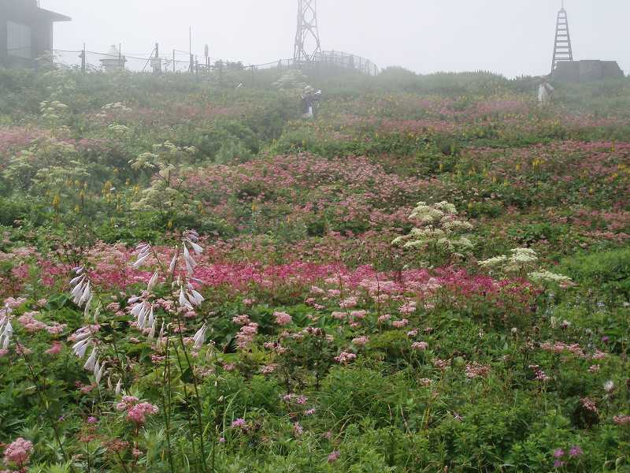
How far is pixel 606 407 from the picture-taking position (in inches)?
167

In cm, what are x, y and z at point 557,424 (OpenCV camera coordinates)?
(163, 126, 388)

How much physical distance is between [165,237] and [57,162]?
238 inches

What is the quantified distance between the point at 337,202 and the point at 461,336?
7.97m

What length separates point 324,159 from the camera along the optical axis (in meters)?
16.3

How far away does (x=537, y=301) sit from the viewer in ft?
22.6

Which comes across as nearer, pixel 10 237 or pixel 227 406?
pixel 227 406

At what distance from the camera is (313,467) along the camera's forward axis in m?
3.38

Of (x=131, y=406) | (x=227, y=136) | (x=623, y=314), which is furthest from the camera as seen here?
(x=227, y=136)

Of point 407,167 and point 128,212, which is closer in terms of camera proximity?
point 128,212

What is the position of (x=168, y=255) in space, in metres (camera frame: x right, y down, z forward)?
(-2.08, 0.27, 8.16)

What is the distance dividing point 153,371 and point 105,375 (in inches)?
20.6

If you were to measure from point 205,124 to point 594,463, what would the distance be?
1869cm

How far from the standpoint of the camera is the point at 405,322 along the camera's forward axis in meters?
5.06

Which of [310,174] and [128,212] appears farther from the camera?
[310,174]

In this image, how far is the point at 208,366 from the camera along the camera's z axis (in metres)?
4.39

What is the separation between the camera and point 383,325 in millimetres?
5840

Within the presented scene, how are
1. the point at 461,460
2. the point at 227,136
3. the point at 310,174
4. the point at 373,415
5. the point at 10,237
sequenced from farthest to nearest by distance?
the point at 227,136, the point at 310,174, the point at 10,237, the point at 373,415, the point at 461,460

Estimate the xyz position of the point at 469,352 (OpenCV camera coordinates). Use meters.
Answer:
(1.45, 1.09, 5.39)

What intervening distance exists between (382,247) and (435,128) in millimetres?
10978

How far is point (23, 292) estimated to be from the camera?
620cm

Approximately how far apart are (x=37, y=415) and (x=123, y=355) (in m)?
1.01

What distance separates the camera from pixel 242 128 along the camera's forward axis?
68.0ft
